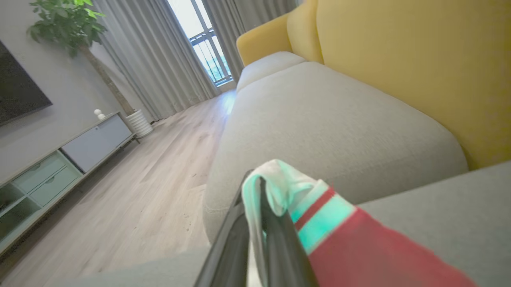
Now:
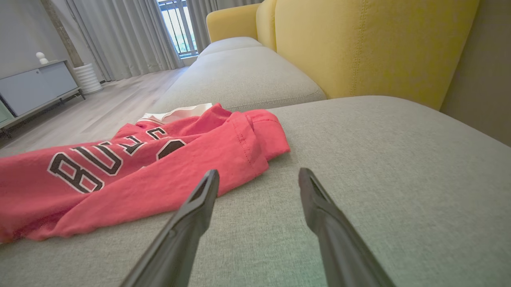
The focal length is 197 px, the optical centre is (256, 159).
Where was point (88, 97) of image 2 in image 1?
[142, 140]
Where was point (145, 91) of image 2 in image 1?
[190, 127]
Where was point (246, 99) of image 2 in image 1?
[337, 163]
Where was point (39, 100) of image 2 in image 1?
[102, 153]
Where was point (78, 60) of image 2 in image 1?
[129, 108]
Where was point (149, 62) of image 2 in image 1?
[189, 97]
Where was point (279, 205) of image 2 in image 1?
out of view
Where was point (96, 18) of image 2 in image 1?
[139, 67]
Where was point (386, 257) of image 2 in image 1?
out of view
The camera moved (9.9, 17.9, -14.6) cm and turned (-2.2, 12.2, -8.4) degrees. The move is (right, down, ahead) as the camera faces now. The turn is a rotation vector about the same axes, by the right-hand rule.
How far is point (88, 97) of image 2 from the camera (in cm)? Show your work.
In image 1: (142, 140)
Lens distortion: small
Corrected for the turn = (142, 140) rotated by (2.2, -12.2, 8.4) degrees = (82, 106)
Parallax in y = 106 − 97 = 9 px, too small to triangulate
Depth by eye ≈ 251.6 cm
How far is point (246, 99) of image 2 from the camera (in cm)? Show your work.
In image 1: (337, 163)
Lens distortion: small
Corrected for the turn = (337, 163) rotated by (2.2, -12.2, 8.4) degrees = (291, 164)
Parallax in y = 164 − 99 = 65 px
Pixels from centre = 164 − 159 = 5 px
Depth = (focal length × move down − pixels from centre × move ahead) ÷ parallax = (197 × 17.9 − 5 × (-14.6)) ÷ 65 = (3526.3 − (-73)) ÷ 65 = 3599.3 ÷ 65 = 55.4 cm
